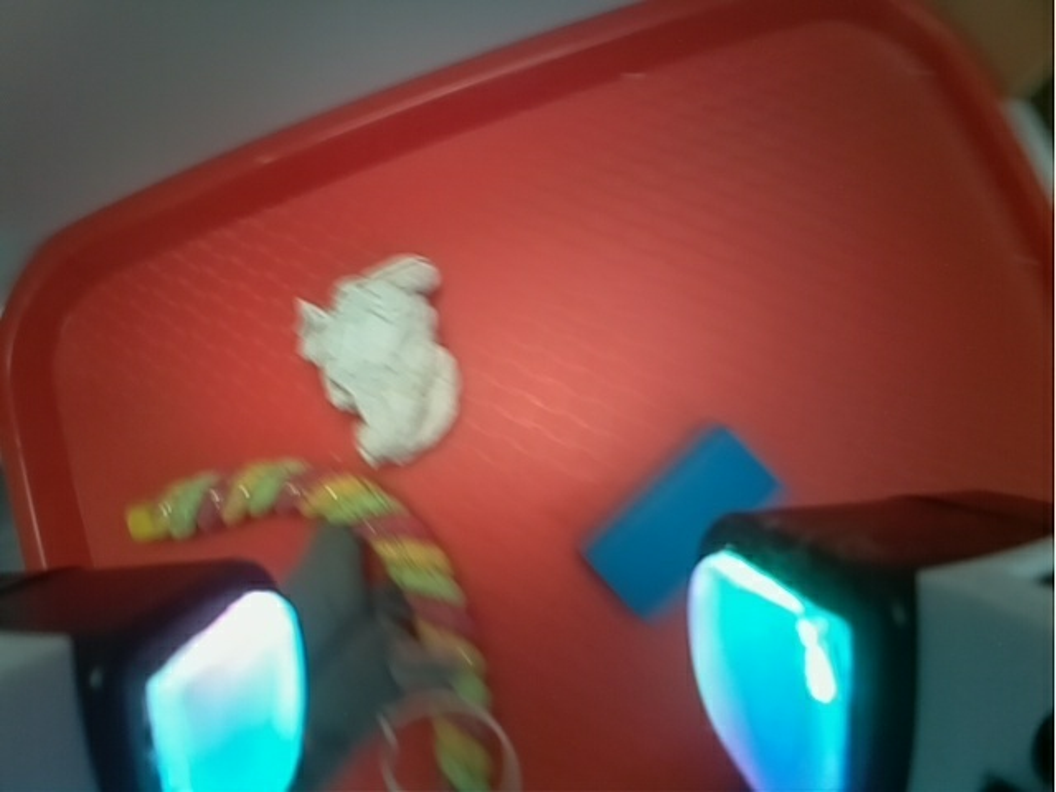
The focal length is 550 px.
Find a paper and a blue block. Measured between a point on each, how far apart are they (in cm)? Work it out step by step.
Paper: pixel (380, 355), depth ~ 17.9 cm
Blue block: pixel (675, 513), depth ~ 16.9 cm
Difference in the image plane ~ 10.7 cm
Depth difference = 17.9 - 16.9 = 1.0 cm
Total distance = sqrt(difference in the image plane**2 + depth difference**2) = sqrt(10.7**2 + 1.0**2) = 10.7 cm
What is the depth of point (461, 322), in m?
0.191
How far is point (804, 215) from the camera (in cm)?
19.1
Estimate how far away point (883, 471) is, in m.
0.178
